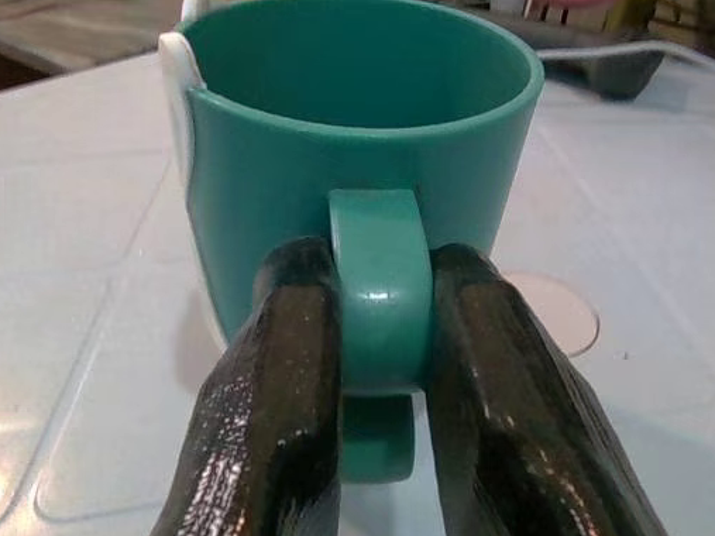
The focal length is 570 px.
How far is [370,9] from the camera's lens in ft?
0.500

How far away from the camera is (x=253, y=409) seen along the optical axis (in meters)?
0.061

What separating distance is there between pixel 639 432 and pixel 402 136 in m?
0.139

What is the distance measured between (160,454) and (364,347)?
4.52 inches

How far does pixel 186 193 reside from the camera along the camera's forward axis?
12.6 centimetres

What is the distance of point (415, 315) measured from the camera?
7.9cm

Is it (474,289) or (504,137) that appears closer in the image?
(474,289)

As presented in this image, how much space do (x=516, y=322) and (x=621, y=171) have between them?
0.280 meters

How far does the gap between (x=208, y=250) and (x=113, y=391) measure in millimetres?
84

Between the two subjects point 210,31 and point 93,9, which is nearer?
point 210,31

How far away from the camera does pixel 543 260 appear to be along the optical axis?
0.247 m

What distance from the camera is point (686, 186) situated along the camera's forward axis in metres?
0.302

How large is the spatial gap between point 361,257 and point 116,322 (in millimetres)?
156

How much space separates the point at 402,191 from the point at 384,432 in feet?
0.131

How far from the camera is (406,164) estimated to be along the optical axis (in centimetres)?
9.3

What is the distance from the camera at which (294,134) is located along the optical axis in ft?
0.291

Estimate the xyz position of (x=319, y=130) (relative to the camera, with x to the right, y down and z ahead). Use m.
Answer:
(-0.006, -0.022, 0.088)

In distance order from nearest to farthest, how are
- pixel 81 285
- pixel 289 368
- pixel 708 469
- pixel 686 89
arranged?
pixel 289 368
pixel 708 469
pixel 81 285
pixel 686 89

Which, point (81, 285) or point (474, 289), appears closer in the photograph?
point (474, 289)

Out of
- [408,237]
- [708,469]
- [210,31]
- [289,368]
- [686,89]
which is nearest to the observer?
[289,368]

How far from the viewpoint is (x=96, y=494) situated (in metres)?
0.157

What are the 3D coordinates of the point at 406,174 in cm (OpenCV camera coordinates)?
(0.8, -1.6, 9.4)

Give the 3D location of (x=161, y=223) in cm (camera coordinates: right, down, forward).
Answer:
(-9.2, -2.1, 26.0)
